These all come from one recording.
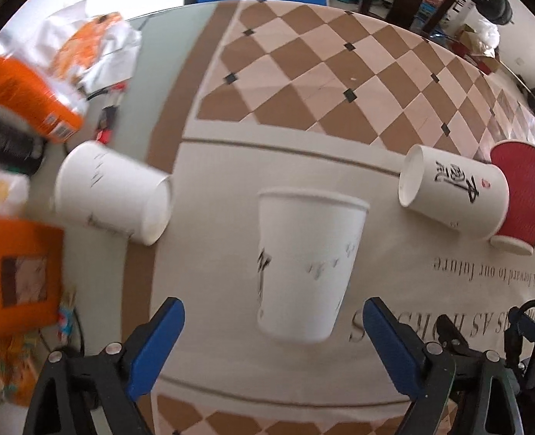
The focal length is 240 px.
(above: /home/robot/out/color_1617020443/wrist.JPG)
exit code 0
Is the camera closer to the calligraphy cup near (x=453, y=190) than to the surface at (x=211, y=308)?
yes

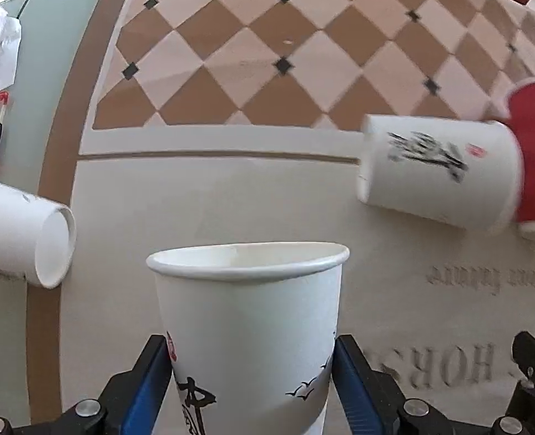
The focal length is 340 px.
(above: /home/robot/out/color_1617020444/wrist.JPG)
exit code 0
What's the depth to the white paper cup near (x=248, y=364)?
8.5 cm

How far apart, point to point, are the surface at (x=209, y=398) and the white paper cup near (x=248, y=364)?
1.8 cm

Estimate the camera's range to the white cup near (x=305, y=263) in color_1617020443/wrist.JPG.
12.6 cm

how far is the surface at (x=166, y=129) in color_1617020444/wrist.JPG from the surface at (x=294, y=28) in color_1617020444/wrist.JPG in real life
13.6 cm

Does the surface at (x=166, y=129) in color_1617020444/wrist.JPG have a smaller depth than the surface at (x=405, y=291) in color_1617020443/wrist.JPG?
no

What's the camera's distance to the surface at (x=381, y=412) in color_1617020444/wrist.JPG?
6.7 cm

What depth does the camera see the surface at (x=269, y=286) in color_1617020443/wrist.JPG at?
13.6 cm

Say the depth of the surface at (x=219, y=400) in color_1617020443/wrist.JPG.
17.0 cm

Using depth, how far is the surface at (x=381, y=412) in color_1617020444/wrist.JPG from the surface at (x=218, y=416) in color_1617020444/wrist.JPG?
4.9 cm

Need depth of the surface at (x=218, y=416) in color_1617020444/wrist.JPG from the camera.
8.9 cm

